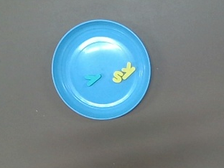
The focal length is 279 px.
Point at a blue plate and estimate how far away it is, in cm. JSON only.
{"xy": [77, 54], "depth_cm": 56.4}
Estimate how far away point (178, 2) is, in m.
0.548
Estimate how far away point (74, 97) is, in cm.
57.7
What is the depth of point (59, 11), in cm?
55.2
